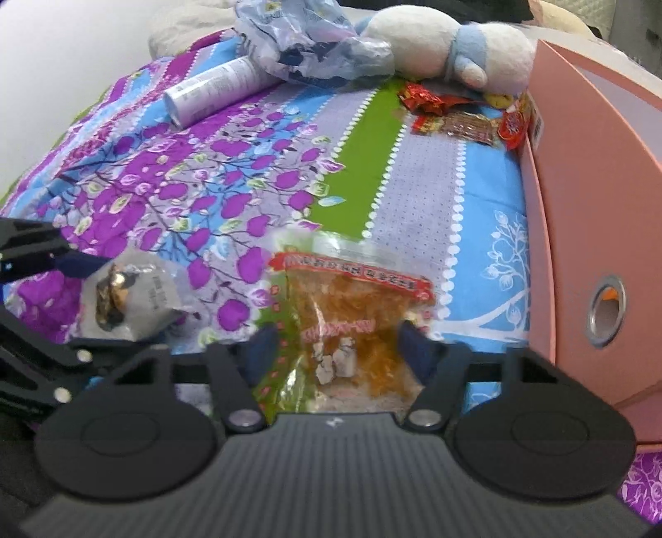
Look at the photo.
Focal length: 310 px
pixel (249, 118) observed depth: 0.31 metres
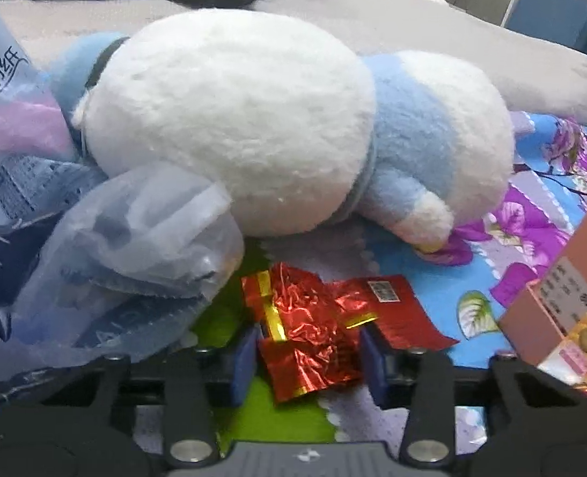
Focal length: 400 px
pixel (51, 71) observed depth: 0.16 metres
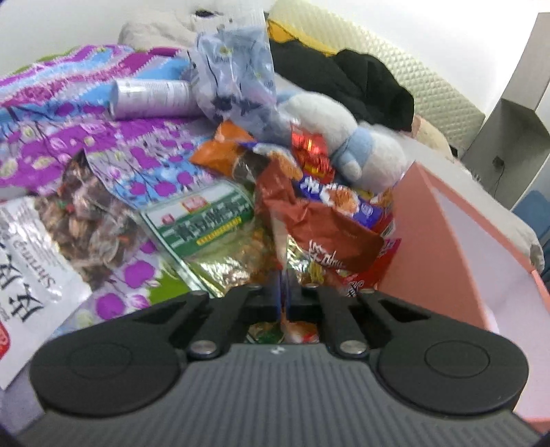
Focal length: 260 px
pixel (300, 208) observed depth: 0.22 metres
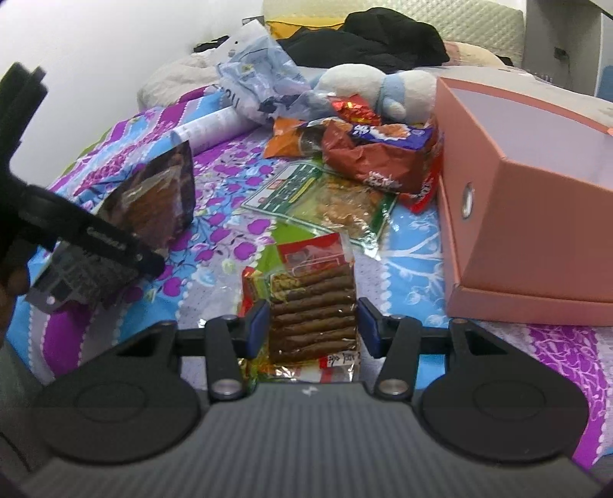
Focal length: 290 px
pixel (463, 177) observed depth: 0.19 metres
